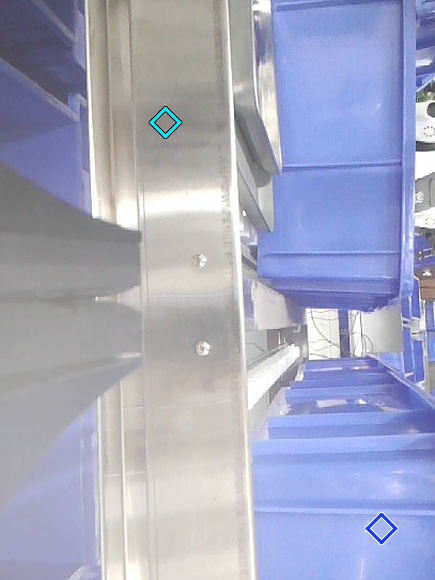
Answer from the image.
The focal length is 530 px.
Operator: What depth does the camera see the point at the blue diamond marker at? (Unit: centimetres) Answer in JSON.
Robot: {"value_cm": 32.8}
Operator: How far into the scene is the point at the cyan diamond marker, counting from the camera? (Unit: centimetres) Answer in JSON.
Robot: {"value_cm": 33.1}
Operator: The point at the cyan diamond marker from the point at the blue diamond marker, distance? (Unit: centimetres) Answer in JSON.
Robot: {"value_cm": 28.8}
